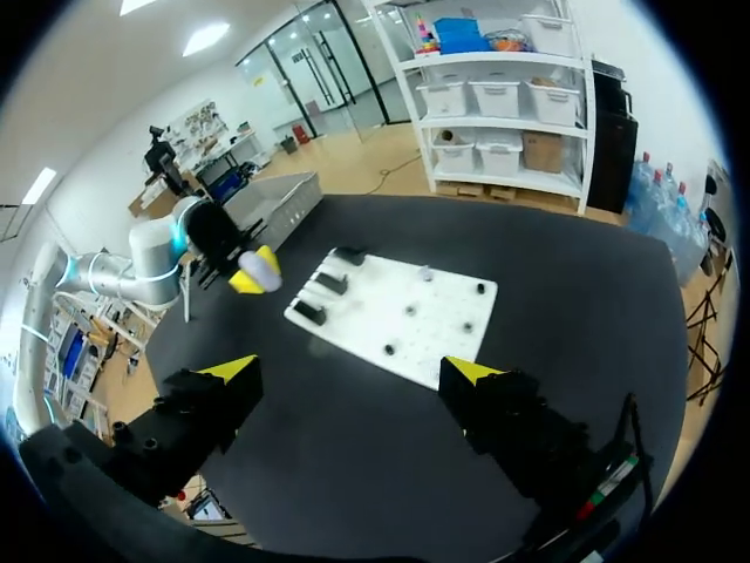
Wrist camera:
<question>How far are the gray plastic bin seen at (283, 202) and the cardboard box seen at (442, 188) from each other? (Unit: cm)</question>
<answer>150.3</answer>
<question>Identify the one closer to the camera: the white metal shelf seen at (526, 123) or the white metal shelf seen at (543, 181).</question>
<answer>white metal shelf seen at (526, 123)</answer>
